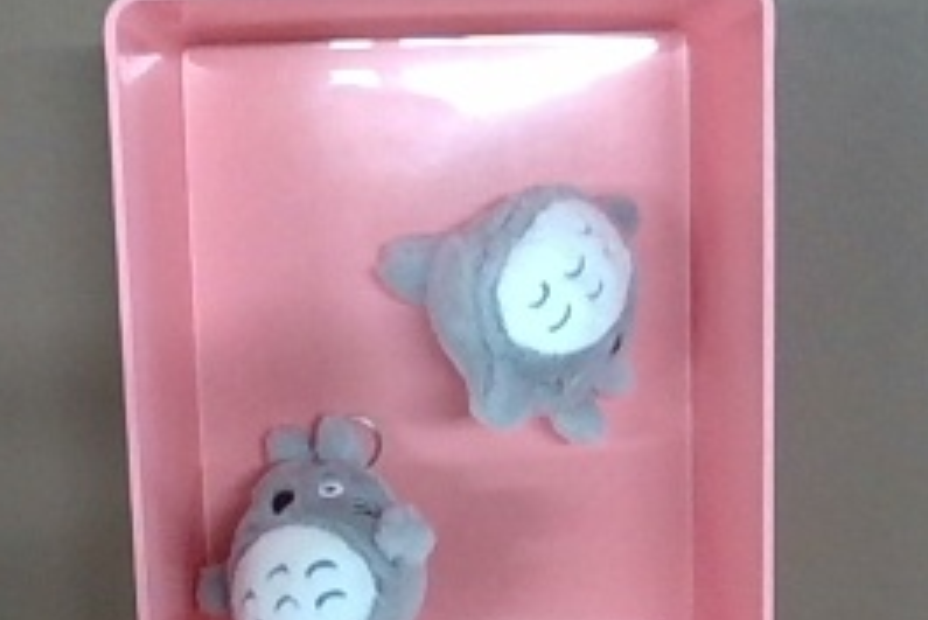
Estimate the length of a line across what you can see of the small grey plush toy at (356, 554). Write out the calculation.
Actual span ≈ 8.1 cm
Edges: (236, 533), (425, 567)
Span in the image = √((425 − 236)² + (567 − 533)²) = 192 px
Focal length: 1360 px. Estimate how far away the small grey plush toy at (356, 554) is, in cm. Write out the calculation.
Distance from the camera = focal length × actual span ÷ span in the image = 1360 × 8.1 ÷ 192 = 57.4 cm
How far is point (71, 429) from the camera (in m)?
0.607
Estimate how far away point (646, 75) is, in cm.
58.6
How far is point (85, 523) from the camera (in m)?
0.612
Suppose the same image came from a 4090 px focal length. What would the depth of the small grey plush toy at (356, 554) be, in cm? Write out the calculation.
Distance from the camera = focal length × actual span ÷ span in the image = 4090 × 8.1 ÷ 192 = 172.5 cm
